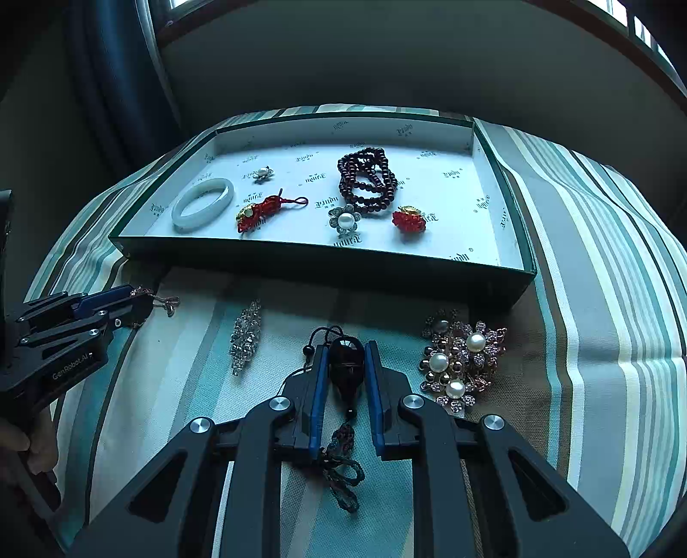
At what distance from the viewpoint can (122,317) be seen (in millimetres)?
124

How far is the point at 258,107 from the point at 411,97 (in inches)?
18.10

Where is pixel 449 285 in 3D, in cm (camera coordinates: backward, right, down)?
(-12.7, 5.2, -0.1)

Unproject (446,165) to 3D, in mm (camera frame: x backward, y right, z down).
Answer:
(-225, 98, -121)

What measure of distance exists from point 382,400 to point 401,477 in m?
0.053

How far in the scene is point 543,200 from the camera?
19.3cm

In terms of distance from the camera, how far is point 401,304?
144 mm

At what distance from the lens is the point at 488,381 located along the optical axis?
108 mm

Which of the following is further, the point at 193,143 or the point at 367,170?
the point at 193,143

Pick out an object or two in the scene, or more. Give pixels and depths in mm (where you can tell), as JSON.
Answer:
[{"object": "large pearl flower brooch", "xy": [462, 360], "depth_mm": 111}, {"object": "dark pendant", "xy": [347, 364], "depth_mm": 111}, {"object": "crystal bar brooch", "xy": [246, 337], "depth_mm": 133}, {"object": "white bangle", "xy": [203, 204]}, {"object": "dark green box", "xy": [300, 262], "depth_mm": 139}]

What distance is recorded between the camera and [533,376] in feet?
0.357

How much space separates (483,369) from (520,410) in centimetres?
3.3

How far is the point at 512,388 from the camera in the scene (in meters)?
0.108

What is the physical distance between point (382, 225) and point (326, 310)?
7.5cm

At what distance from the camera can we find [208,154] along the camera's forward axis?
0.284m

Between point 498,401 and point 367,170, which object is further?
point 367,170

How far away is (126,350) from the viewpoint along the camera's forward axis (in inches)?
5.52

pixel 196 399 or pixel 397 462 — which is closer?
pixel 397 462
